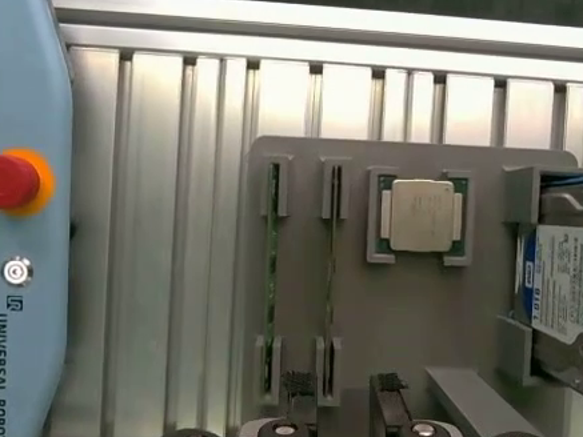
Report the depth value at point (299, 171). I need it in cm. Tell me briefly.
Measured from the camera, point (299, 171) is 32.8 cm away.
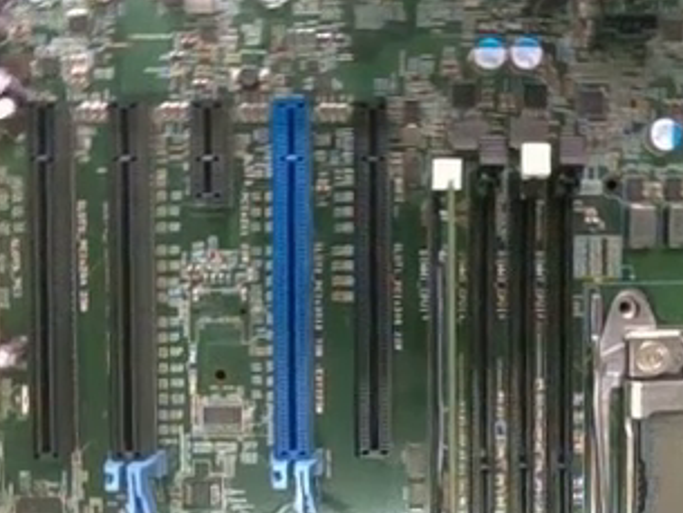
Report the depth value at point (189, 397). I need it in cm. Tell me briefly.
Measured from the camera, point (189, 397) is 23.6 cm away.
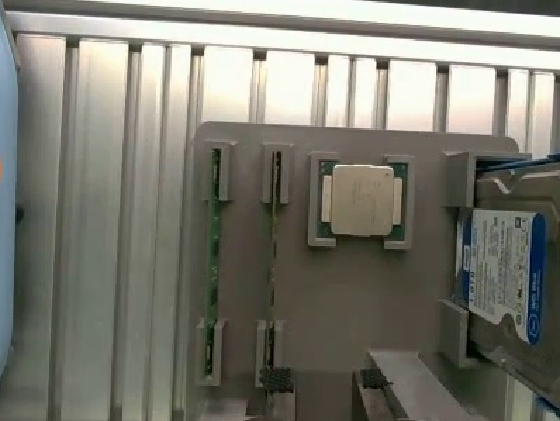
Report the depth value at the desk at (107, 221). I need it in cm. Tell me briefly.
Measured from the camera, the desk at (107, 221) is 36.0 cm away.
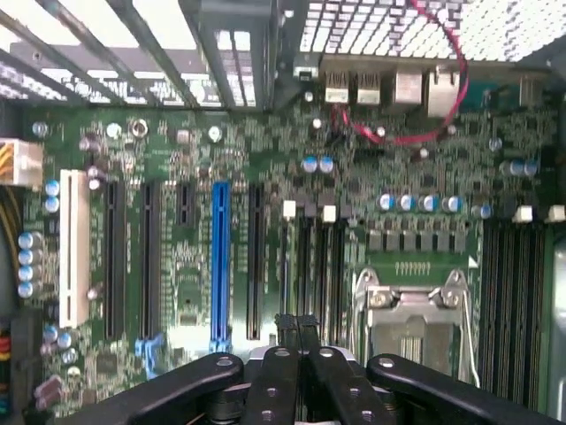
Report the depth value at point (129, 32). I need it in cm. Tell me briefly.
Measured from the camera, point (129, 32) is 11.4 cm away.
